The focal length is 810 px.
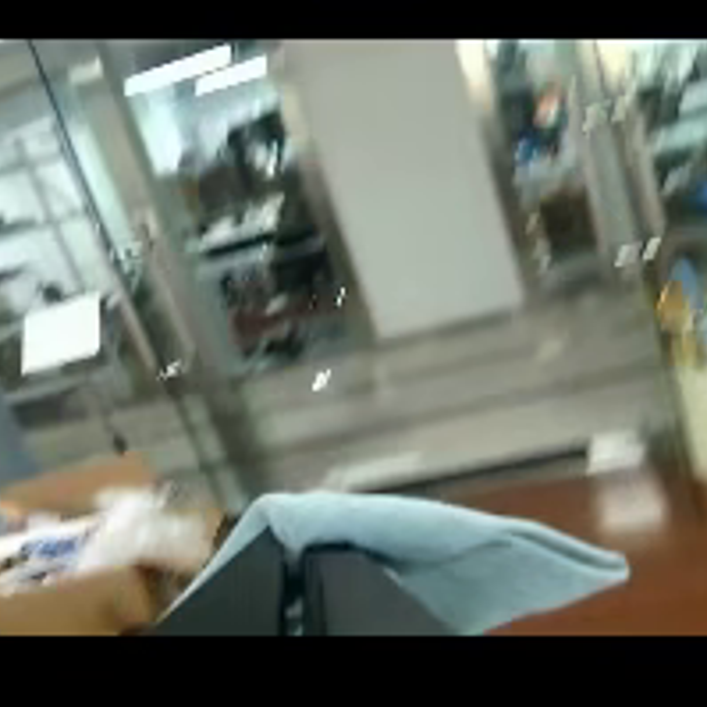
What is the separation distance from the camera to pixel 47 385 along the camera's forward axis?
83.78 inches

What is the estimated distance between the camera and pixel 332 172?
2294 millimetres

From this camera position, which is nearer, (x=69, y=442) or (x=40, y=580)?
(x=40, y=580)

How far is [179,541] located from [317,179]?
1.159 m

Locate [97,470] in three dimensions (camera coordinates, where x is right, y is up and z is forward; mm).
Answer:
(-537, -246, 1669)

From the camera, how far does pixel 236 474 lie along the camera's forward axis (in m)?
2.158

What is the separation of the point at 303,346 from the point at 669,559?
1197mm

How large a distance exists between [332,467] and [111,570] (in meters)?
0.789

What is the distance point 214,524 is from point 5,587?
41.9 centimetres

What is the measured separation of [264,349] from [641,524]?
1.151 m

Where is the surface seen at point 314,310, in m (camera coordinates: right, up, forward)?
(-0.116, 0.125, 2.401)

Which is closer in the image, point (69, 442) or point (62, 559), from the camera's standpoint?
point (62, 559)

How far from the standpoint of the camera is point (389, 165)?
2.289 metres

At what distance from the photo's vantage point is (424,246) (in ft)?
7.694

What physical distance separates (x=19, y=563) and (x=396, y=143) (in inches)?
57.03

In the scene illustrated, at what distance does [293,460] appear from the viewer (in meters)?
2.170

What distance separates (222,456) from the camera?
2163 mm

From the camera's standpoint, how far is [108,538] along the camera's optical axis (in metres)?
1.537

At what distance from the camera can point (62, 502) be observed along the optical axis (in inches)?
65.61

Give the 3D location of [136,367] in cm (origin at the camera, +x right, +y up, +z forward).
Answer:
(-57.2, -3.7, 211.3)
